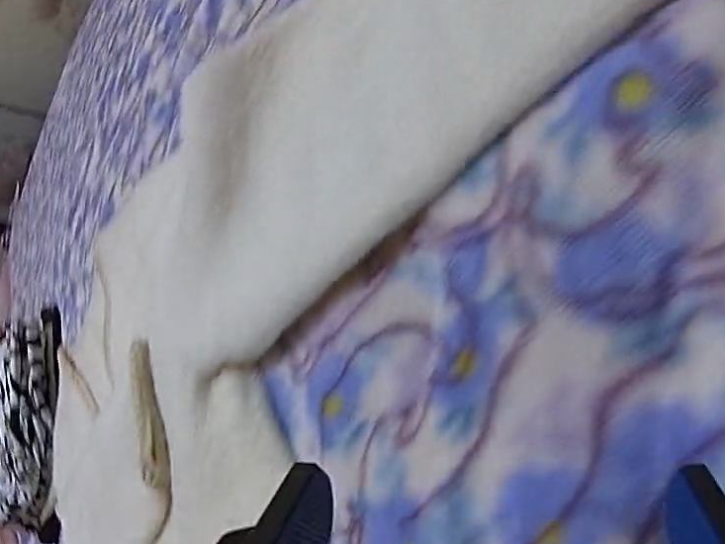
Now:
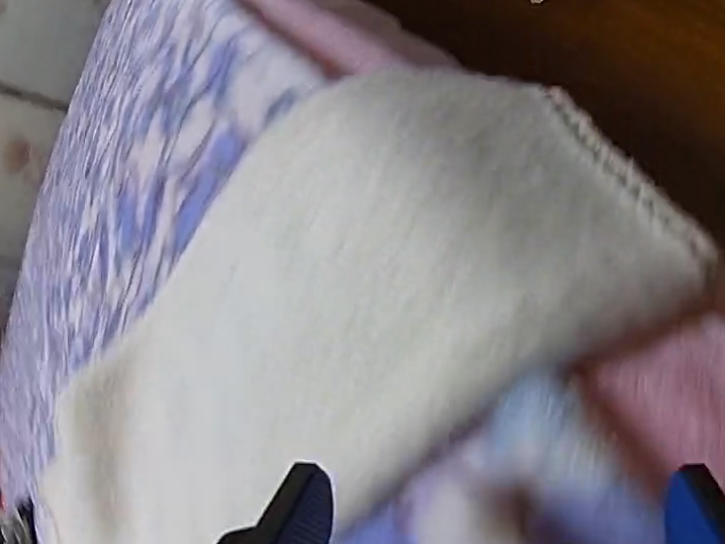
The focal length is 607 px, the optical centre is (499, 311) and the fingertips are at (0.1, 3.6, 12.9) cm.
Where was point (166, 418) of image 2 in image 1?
[334, 68]
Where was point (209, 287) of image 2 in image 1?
out of view
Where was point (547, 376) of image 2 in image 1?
out of view
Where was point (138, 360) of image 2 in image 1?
[299, 26]
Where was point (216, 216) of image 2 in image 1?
out of view
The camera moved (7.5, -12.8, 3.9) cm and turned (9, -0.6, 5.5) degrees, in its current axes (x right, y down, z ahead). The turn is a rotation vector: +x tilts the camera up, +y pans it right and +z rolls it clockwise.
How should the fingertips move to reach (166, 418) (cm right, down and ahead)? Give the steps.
Match in image 1: (334, 68)
Lens distortion: too large to triangulate
Estimated depth ≈ 27.2 cm
Right of the camera ≈ -16.9 cm
Down from the camera ≈ 5.5 cm
Offset = (right, down, depth) − fingertips = (-16.9, 5.5, 27.2) − (0.1, 3.6, 12.9) = (-17.0, 1.9, 14.3) cm
Is that point where the fingertips would close? no
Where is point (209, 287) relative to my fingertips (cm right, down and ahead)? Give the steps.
Match in image 1: out of view, so can't triangulate
Estimated depth ≈ 25.5 cm
Right of the camera ≈ -13.3 cm
Down from the camera ≈ -1.1 cm
Offset = (right, down, depth) − fingertips = (-13.3, -1.1, 25.5) − (0.1, 3.6, 12.9) = (-13.4, -4.7, 12.6) cm
Is that point where the fingertips would close? no
